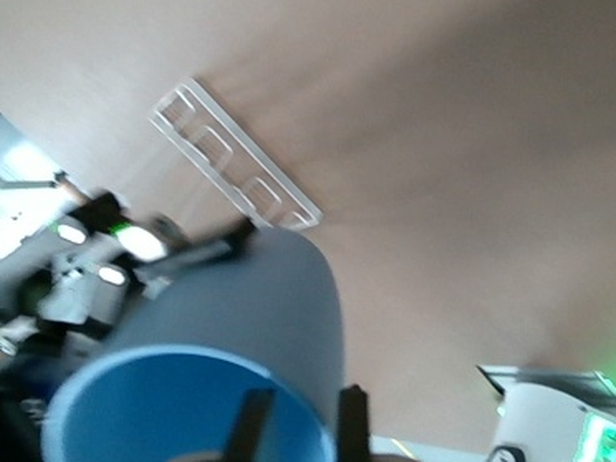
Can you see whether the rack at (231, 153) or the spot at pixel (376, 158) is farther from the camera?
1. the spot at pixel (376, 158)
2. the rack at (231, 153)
2
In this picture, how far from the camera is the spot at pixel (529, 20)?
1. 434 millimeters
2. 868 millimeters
1
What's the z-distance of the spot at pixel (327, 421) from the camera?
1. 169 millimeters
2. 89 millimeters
1
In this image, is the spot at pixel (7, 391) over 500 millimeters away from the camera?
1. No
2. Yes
1
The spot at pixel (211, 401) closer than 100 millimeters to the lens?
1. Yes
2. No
2
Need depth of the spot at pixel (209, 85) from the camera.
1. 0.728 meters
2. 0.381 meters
1
